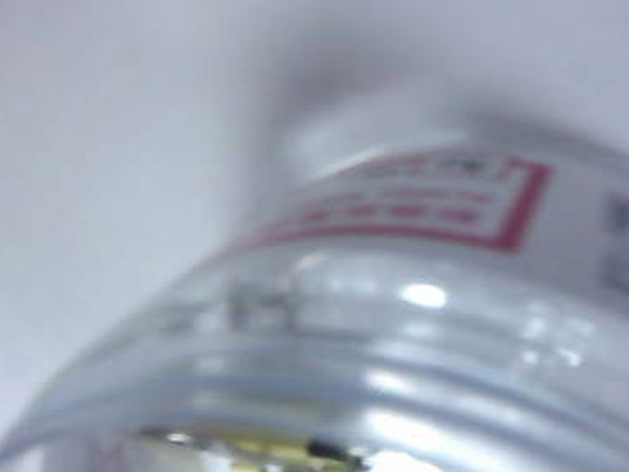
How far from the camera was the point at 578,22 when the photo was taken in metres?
0.096

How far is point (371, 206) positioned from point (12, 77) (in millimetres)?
69

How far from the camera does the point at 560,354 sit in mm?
92

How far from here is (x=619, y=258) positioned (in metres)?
0.088

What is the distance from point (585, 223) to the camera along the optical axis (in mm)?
90

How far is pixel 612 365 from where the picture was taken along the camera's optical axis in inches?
3.52

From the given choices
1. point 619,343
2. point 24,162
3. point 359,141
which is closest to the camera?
point 619,343

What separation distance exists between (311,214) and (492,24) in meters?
0.035

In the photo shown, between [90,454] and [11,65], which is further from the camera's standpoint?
[90,454]

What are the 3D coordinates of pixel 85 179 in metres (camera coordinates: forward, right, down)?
(0.136, -0.039, -0.010)

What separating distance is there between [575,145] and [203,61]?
0.056 m

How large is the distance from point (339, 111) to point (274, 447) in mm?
61

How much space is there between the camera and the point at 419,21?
10.3 cm

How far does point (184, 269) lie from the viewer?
0.442 ft

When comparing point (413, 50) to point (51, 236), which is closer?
point (413, 50)

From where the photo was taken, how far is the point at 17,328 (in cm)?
15.7

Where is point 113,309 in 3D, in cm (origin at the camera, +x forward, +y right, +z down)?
(14.5, -3.8, 1.4)

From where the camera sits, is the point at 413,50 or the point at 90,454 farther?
the point at 90,454

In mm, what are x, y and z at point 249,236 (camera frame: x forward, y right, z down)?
(123, -10, 0)

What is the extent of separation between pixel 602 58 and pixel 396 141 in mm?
29

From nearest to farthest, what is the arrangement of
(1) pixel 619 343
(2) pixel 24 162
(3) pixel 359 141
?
(1) pixel 619 343, (3) pixel 359 141, (2) pixel 24 162

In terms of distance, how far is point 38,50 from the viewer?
0.424 ft

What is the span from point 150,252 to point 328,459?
0.157 ft
